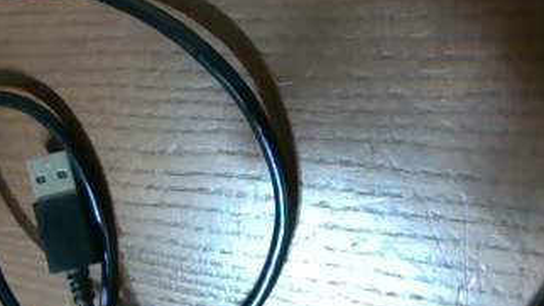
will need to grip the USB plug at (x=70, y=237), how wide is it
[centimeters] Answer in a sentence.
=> A gripper closing on the USB plug at (x=70, y=237) needs an opening of about 1.5 cm.
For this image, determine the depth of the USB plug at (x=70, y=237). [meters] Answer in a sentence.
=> In this image, the depth of the USB plug at (x=70, y=237) is roughly 0.158 m.
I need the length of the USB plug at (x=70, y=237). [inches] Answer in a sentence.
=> A ruler laid along the USB plug at (x=70, y=237) would read about 1.3 in.
